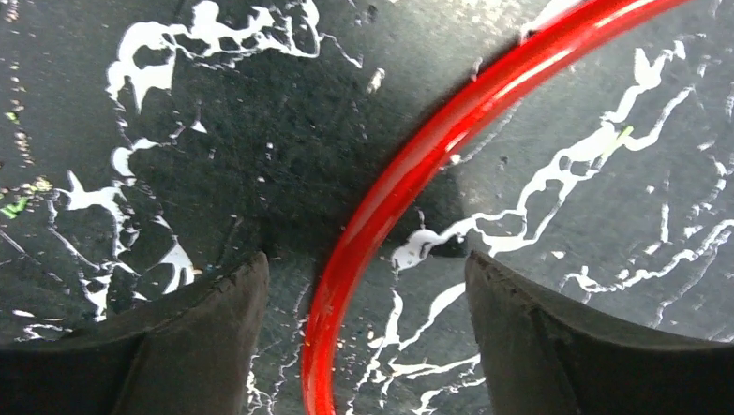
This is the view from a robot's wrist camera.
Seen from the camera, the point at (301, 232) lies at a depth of 14.6 cm.
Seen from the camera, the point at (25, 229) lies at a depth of 14.0 cm.
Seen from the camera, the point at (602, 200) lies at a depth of 14.6 cm.
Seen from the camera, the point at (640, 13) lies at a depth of 11.4 cm.
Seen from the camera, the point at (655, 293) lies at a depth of 16.9 cm.
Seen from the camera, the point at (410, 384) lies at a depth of 18.8 cm.
